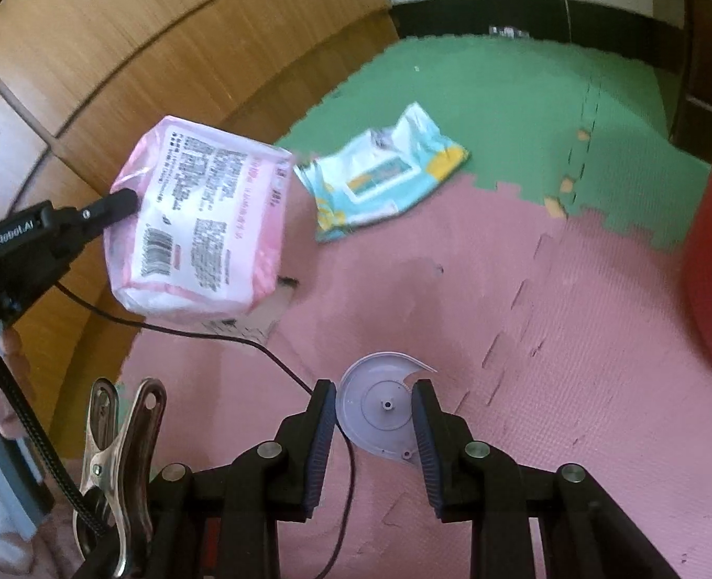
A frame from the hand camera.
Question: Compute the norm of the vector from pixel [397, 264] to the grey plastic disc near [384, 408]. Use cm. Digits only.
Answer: 23.1

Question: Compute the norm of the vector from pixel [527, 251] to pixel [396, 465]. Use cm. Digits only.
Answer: 23.5

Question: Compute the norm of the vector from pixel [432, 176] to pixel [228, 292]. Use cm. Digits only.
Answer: 26.4

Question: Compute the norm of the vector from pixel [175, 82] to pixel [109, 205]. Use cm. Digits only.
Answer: 40.2

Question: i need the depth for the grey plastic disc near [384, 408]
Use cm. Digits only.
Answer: 12.4

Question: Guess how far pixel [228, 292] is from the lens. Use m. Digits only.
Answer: 0.220

